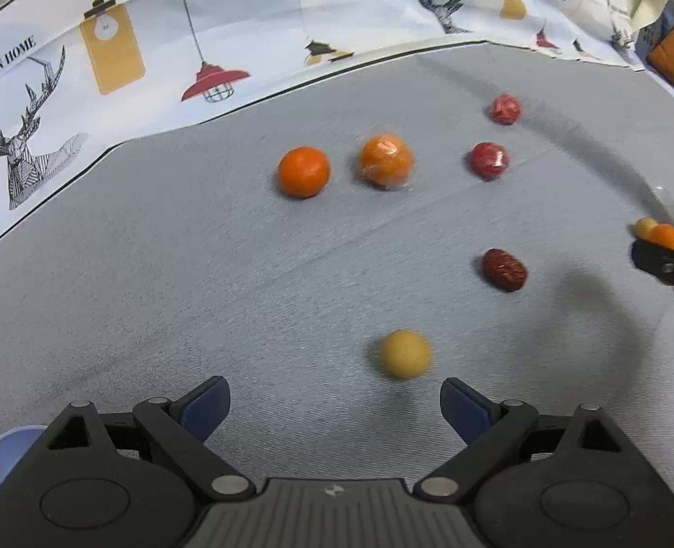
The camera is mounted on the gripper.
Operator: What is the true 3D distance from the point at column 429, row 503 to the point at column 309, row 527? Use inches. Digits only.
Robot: 0.9
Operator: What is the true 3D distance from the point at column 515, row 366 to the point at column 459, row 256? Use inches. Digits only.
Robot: 3.2
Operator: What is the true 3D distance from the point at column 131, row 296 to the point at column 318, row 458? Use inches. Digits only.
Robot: 6.1
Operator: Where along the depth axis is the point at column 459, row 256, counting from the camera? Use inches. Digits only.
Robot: 8.9
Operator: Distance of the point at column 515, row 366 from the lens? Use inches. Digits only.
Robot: 7.2
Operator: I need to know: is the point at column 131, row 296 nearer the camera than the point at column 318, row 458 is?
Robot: No.
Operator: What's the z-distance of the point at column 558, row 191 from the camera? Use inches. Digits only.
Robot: 10.3
